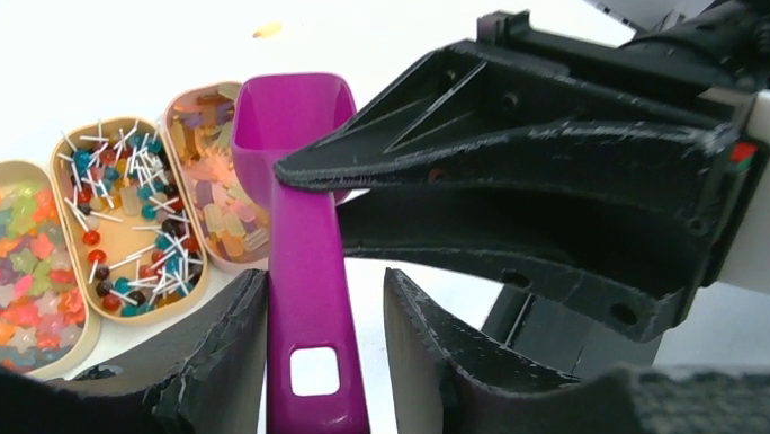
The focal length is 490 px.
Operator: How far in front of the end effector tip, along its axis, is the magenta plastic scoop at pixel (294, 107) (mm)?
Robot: About 114mm
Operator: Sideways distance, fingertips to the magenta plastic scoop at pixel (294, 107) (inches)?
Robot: 0.7in left
